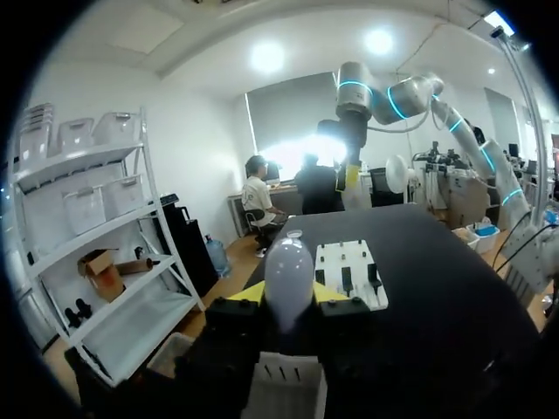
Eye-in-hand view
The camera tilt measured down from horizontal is 13°.
